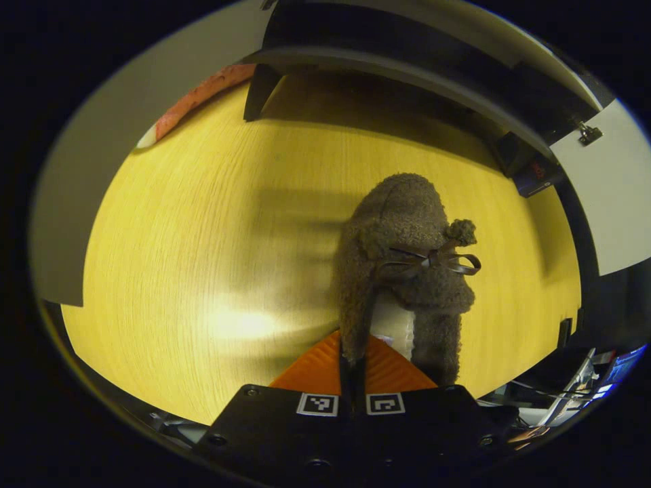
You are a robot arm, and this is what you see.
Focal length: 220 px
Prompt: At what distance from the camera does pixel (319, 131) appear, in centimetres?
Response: 22.7 centimetres.

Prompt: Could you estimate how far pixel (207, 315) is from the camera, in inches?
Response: 5.9 inches.

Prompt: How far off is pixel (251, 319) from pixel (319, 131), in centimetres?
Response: 23.4 centimetres.

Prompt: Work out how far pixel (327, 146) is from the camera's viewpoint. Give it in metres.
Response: 0.220 metres.

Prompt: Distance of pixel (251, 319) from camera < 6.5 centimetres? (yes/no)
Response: No.

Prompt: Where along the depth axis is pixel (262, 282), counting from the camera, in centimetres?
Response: 16.6 centimetres.

